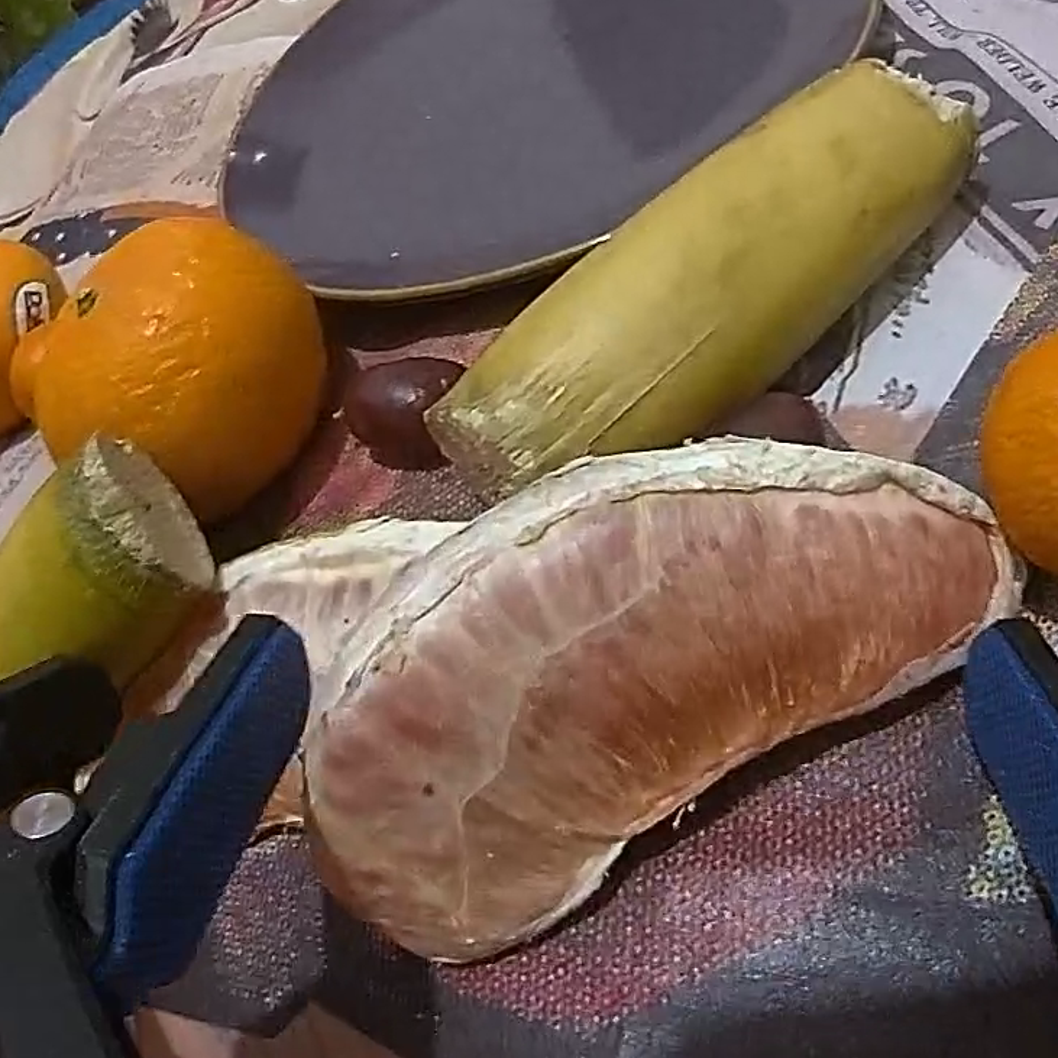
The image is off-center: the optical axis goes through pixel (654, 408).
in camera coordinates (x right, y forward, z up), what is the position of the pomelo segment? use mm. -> (2, 100, -36)
